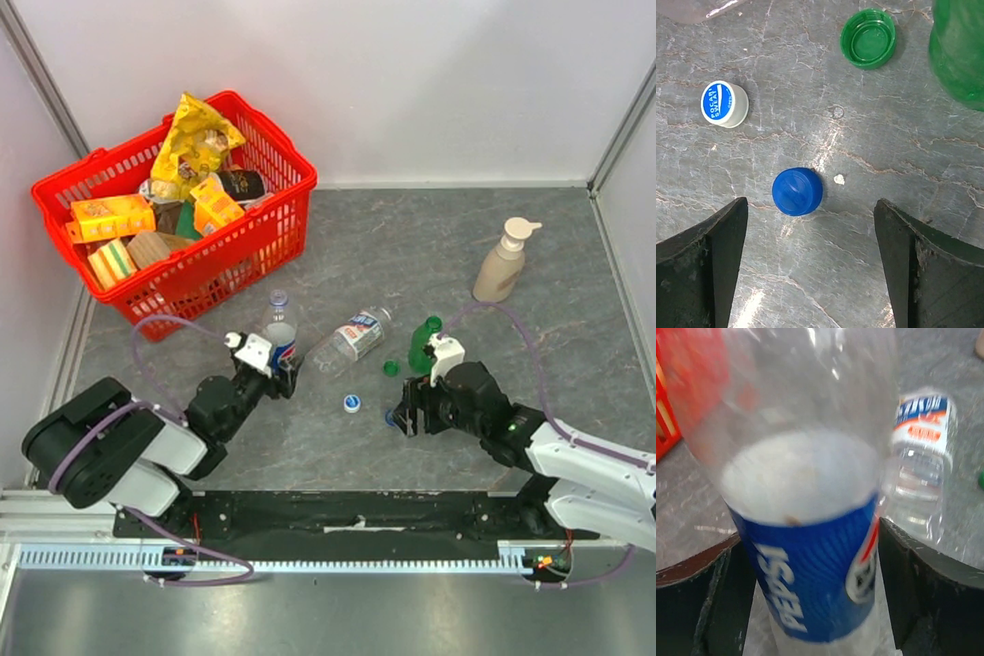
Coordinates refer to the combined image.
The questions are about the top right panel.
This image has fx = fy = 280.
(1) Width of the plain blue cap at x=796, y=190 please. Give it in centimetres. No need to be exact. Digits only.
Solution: 3
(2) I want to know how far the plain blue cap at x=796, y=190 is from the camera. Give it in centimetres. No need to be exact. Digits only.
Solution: 17
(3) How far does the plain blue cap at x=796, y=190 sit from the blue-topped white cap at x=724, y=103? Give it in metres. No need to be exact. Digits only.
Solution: 0.08
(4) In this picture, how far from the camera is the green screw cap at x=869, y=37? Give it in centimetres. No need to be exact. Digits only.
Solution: 16
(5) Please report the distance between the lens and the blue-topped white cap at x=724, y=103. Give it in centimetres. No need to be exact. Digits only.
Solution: 18
